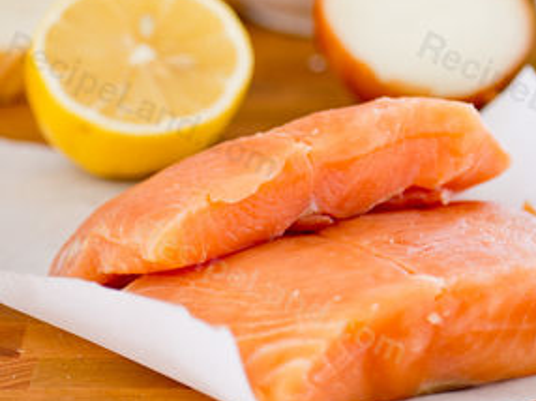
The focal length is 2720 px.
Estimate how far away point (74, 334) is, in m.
0.692
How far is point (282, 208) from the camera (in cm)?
68.9
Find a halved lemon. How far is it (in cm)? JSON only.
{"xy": [137, 72], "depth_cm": 77.5}
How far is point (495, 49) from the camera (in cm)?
80.9
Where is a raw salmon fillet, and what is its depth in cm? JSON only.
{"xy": [413, 306], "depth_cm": 65.6}
